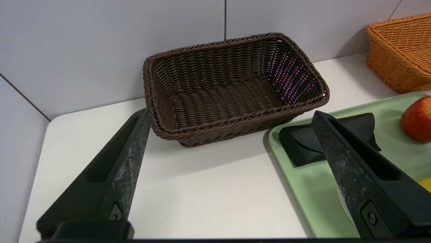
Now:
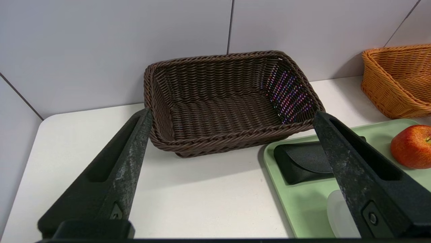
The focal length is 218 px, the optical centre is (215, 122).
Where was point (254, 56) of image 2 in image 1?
[252, 40]
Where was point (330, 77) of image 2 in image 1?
[334, 56]
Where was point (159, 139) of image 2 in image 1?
[161, 129]
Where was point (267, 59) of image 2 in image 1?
[266, 42]
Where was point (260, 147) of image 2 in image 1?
[264, 132]
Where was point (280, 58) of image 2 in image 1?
[279, 39]
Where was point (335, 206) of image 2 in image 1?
hidden
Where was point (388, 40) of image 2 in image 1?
[393, 11]
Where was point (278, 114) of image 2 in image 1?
[282, 97]
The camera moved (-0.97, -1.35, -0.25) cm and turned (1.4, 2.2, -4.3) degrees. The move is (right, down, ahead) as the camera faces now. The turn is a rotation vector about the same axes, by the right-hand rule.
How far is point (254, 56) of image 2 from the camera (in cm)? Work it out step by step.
Same point in image 1: (252, 40)
Lens distortion: small
With the camera's turn undone = (252, 40) rotated by (-1.4, -2.2, 4.3) degrees = (249, 49)
Parallax in y = 49 - 56 = -7 px, too small to triangulate
Estimated depth ≈ 44.7 cm
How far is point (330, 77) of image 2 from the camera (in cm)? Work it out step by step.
Same point in image 1: (334, 56)
Lens distortion: small
With the camera's turn undone = (334, 56) rotated by (-1.4, -2.2, 4.3) degrees = (327, 72)
Parallax in y = 72 - 77 = -5 px, too small to triangulate
Estimated depth ≈ 57.5 cm
